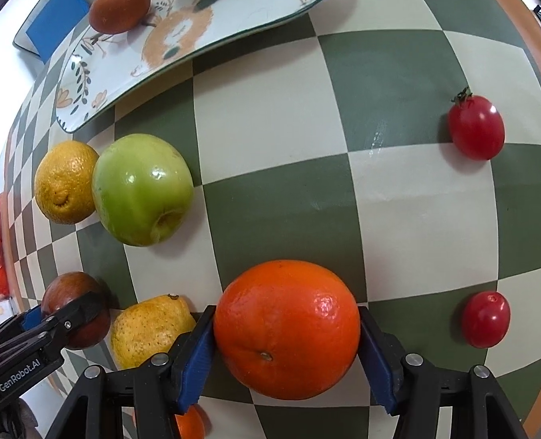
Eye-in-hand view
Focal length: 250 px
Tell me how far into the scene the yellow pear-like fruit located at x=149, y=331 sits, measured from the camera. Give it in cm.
10.2 centimetres.
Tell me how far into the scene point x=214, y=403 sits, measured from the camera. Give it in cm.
14.5 centimetres.
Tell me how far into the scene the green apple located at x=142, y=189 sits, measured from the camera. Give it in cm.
9.6 centimetres.
